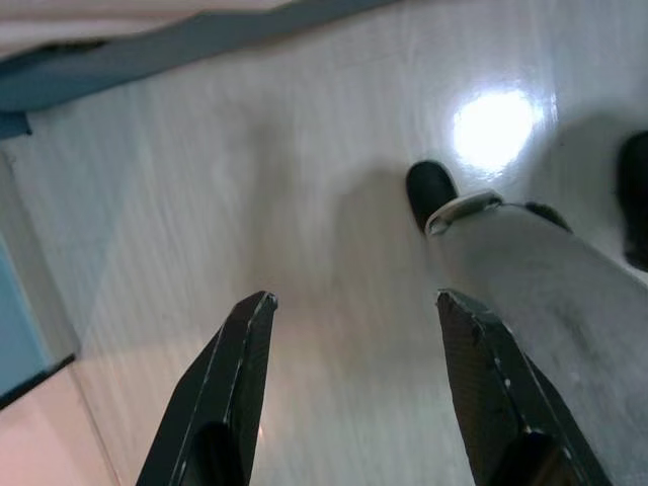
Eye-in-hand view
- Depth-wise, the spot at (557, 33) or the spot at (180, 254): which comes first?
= spot at (557, 33)
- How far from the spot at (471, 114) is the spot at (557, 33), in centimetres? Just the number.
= 14.1
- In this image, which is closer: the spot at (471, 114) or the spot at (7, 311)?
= spot at (471, 114)
